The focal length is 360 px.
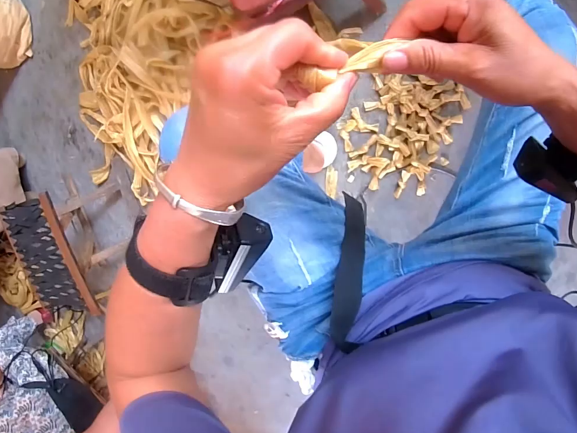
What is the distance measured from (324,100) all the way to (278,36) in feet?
0.150

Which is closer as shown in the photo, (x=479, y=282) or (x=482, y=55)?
(x=482, y=55)

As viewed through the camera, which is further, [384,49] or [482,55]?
[384,49]

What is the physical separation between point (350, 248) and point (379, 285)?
6.1 cm

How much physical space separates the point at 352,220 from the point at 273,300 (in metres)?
0.141

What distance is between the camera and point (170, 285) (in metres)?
0.227

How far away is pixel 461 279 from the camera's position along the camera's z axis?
34.9cm

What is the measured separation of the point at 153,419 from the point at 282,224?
0.235 metres

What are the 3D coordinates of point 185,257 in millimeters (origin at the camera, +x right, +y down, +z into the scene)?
(-64, 26, 219)

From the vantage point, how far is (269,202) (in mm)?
371

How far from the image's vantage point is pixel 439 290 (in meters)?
0.350

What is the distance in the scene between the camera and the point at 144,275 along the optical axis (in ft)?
0.738

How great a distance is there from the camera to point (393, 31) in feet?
0.604

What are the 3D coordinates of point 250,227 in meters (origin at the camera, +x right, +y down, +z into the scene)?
(-0.028, 0.008, 0.268)

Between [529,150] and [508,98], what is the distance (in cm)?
9.2

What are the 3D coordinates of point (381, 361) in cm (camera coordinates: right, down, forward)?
(6.8, 10.8, 24.5)

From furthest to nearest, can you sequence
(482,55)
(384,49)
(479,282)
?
(479,282), (384,49), (482,55)

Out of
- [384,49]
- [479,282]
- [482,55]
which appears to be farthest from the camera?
[479,282]

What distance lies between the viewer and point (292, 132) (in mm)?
186

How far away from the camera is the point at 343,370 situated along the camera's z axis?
255 millimetres

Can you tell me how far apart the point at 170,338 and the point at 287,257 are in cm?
16.9

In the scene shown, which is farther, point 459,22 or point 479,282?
point 479,282

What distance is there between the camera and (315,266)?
40.4 cm
